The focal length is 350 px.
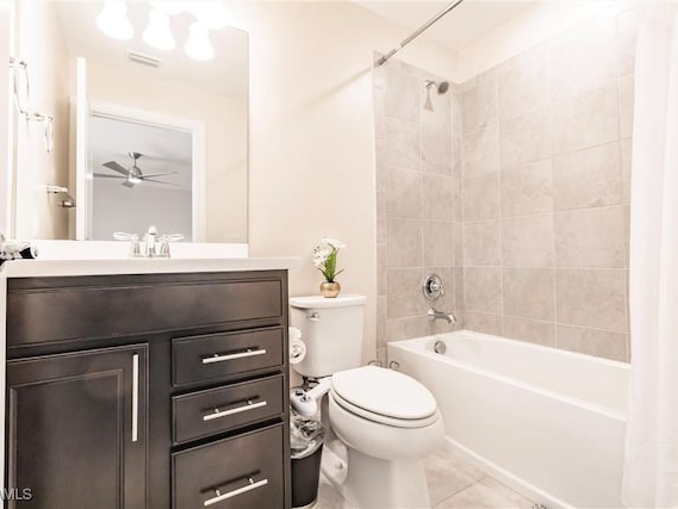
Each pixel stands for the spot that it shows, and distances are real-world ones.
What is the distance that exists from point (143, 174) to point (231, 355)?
908mm

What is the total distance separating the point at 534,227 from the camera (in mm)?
2040

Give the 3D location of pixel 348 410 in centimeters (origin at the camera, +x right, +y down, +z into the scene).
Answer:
(3, 57, 128)

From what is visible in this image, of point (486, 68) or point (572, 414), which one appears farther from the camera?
point (486, 68)

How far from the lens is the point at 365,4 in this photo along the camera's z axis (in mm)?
2041

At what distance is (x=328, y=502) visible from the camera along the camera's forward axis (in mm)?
1407

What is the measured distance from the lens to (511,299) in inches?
85.2

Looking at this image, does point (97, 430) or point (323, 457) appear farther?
point (323, 457)

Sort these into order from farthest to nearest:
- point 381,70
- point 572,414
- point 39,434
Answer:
point 381,70, point 572,414, point 39,434

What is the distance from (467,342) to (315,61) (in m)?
1.89

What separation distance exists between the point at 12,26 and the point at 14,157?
38 centimetres

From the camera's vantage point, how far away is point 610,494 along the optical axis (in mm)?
1214

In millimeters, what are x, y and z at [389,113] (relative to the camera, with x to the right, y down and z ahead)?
(303, -857, 2143)

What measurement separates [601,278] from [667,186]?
2.69ft

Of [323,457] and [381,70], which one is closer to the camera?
[323,457]

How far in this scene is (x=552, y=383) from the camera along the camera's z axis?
191cm

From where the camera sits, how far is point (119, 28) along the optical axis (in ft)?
4.67

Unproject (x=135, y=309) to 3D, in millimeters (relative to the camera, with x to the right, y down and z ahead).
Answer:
(-534, 144, 903)

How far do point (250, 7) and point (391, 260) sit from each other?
1.51 metres

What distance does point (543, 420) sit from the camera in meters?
1.38

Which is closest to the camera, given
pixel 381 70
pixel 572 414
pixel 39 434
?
pixel 39 434

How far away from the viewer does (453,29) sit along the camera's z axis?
2.25 metres

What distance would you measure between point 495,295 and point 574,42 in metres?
1.46
